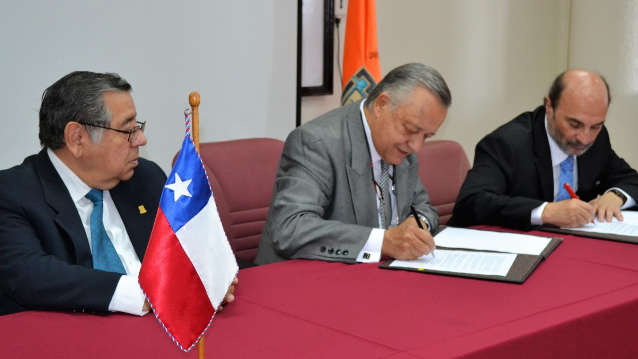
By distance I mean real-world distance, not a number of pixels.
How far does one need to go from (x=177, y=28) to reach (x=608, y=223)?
2.20 metres

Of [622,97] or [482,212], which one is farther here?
[622,97]

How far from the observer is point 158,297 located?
1320mm

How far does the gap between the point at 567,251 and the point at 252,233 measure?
1.20 metres

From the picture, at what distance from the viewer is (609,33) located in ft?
17.6

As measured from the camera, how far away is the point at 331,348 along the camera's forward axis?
1493 millimetres

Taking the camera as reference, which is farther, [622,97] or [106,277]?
[622,97]

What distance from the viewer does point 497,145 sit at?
3.14 m

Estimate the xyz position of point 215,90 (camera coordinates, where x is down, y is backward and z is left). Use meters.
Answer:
(-0.46, -3.95, 0.54)

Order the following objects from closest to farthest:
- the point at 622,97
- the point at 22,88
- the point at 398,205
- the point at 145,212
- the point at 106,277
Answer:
1. the point at 106,277
2. the point at 145,212
3. the point at 398,205
4. the point at 22,88
5. the point at 622,97

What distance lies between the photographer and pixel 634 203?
3.06 m

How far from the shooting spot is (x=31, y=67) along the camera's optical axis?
3252 millimetres

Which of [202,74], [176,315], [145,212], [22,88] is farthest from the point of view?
[202,74]

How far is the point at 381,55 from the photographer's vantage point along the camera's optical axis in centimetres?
497

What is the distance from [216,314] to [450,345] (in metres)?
0.53

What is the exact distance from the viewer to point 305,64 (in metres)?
4.53

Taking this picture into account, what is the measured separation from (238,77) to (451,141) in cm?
120

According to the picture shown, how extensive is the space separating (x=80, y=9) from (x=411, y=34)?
244cm

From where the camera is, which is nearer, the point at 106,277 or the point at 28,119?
the point at 106,277

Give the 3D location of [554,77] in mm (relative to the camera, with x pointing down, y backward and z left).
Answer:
(-805, -5970, -1853)

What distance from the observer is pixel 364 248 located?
2212 millimetres

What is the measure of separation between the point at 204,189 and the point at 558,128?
213 centimetres

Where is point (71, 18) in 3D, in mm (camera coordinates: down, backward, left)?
(-709, -3358, 1090)
